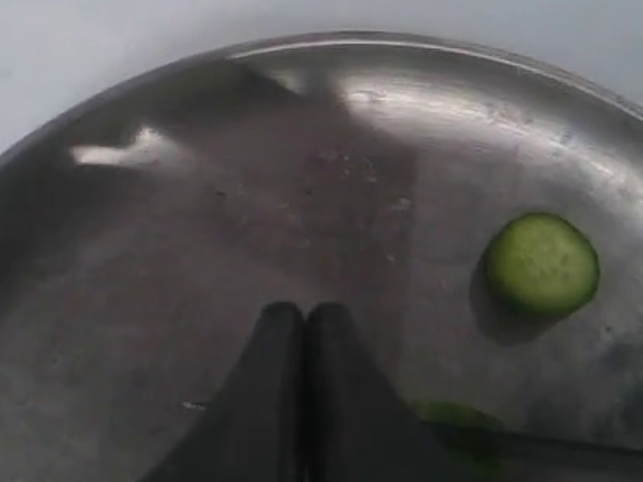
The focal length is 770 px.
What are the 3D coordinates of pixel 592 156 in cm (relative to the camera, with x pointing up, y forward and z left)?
(2.3, 21.2, -7.4)

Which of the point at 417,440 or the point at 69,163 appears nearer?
the point at 417,440

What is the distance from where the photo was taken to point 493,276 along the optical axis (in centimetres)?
19.3

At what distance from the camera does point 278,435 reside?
83mm

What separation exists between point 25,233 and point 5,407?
0.137 ft

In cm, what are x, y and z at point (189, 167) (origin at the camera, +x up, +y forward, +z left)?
(1.9, 20.1, 3.5)

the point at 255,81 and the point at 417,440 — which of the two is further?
the point at 255,81

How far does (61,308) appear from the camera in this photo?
0.621 ft

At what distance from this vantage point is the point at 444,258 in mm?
199

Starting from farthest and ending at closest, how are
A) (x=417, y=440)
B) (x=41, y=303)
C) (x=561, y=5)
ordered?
(x=561, y=5) > (x=41, y=303) > (x=417, y=440)

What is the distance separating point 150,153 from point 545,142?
10.6cm

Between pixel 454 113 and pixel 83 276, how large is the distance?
0.349 ft

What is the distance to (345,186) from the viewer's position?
7.99 inches

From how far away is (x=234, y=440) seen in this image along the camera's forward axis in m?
0.08

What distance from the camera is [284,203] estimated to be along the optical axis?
0.659 feet

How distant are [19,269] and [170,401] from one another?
1.96 inches

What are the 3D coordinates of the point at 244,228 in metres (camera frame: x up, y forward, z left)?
(0.003, 0.198, 0.020)

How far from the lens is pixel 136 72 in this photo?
206 mm

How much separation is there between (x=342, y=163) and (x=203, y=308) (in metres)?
0.05

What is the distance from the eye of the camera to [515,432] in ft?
0.61

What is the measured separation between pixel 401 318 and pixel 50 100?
109 millimetres

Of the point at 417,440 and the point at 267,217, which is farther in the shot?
the point at 267,217

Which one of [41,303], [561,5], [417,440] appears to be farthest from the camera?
[561,5]
